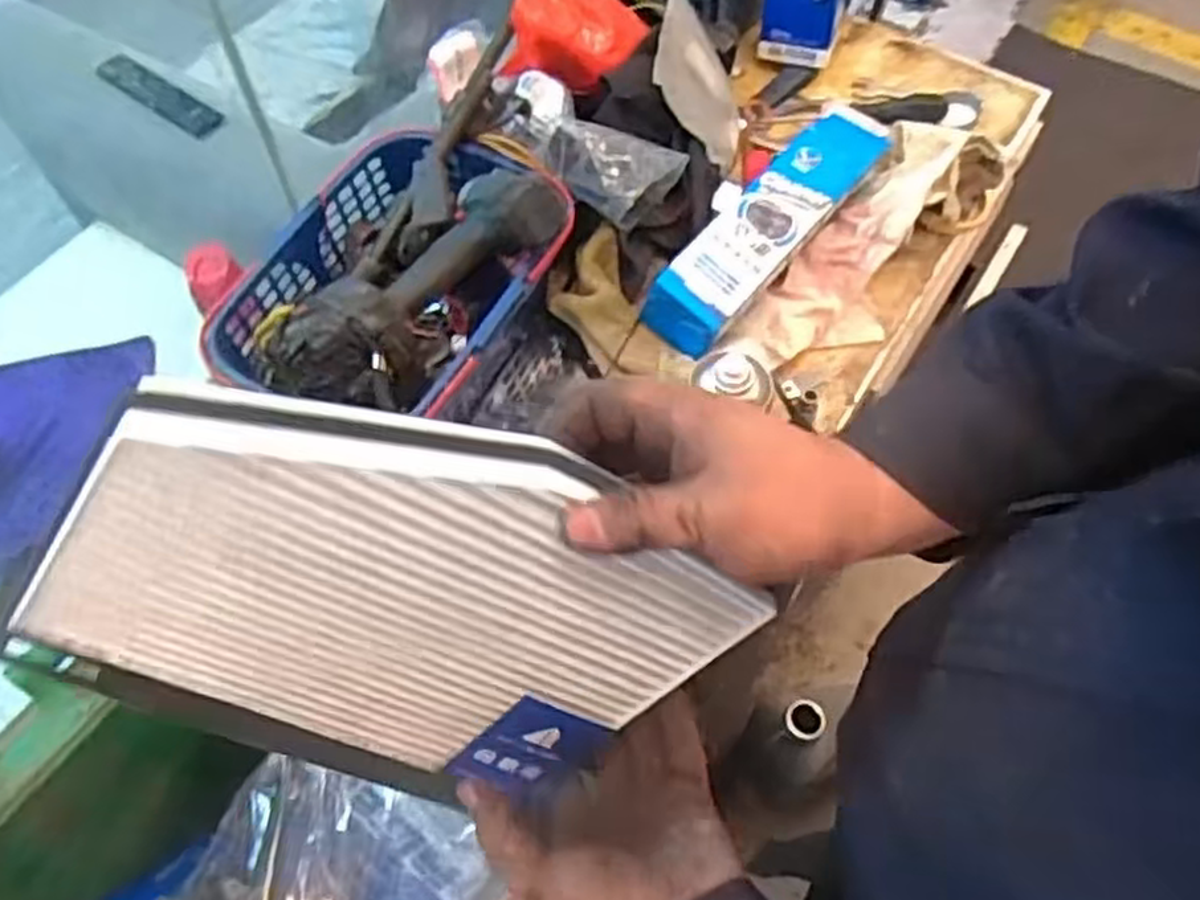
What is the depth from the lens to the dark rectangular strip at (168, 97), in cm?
111.6
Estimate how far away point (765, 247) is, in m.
0.867
